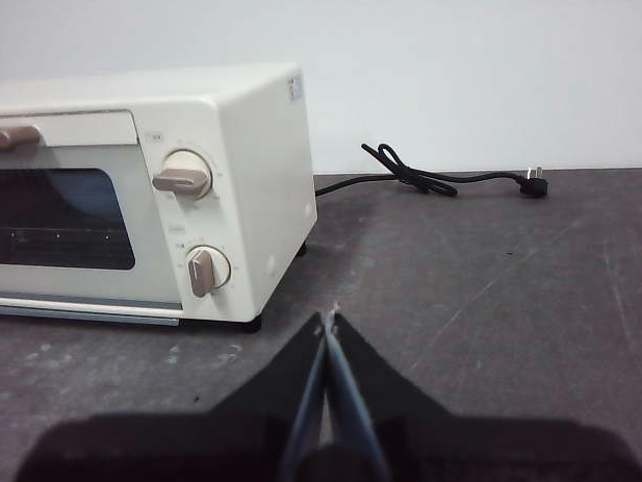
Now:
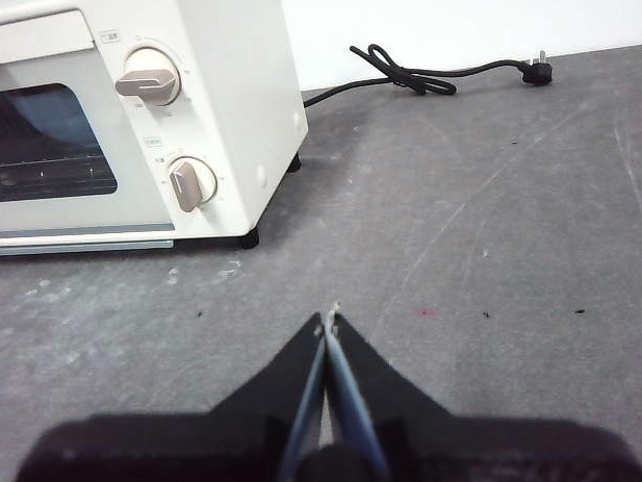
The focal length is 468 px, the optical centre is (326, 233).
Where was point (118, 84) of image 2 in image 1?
[155, 180]
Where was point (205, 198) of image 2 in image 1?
[217, 284]
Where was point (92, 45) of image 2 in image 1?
[135, 141]
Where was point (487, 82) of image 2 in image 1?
[486, 188]
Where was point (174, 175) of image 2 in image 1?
[192, 262]
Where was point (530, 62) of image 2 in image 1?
[527, 176]
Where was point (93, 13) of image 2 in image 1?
[141, 115]
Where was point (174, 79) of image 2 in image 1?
[206, 180]
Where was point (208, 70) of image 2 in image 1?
[238, 172]
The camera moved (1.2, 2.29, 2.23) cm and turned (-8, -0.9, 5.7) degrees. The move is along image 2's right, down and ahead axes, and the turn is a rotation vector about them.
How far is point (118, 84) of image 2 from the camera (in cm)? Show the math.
Same point in image 1: (155, 180)
Lens distortion: small
With the camera's turn undone = (155, 180) rotated by (8, 0.9, -5.7) degrees = (152, 130)
Disparity in y = 130 − 84 = 46 px
Pixels from centre = 130 − 233 = -103 px
Depth = (focal length × move down − pixels from centre × move ahead) ÷ disparity = (468 × 2.29 − (-103) × 2.23) ÷ 46 = (1071.72 − (-229.69)) ÷ 46 = 1301.41 ÷ 46 = 28.3 cm
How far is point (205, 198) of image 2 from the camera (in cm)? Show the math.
Same point in image 1: (217, 284)
Lens distortion: small
With the camera's turn undone = (217, 284) rotated by (8, 0.9, -5.7) degrees = (228, 229)
Disparity in y = 229 − 198 = 31 px
Pixels from centre = 229 − 233 = -4 px
Depth = (focal length × move down − pixels from centre × move ahead) ÷ disparity = (468 × 2.29 − (-4) × 2.23) ÷ 31 = (1071.72 − (-8.92)) ÷ 31 = 1080.64 ÷ 31 = 34.9 cm
